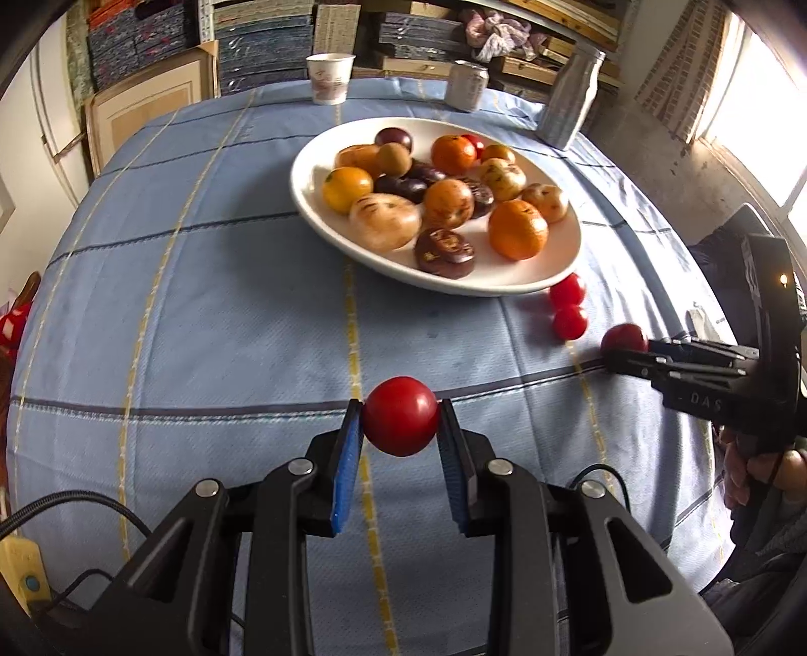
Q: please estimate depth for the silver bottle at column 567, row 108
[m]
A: 0.347 meters
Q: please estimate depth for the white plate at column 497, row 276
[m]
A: 0.214 meters
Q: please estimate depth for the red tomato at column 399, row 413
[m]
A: 0.106 meters
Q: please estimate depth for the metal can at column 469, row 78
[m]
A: 0.364 meters
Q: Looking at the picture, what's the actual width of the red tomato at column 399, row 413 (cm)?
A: 2.8 centimeters
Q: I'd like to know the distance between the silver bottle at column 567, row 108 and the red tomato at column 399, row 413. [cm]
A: 53.4 centimeters
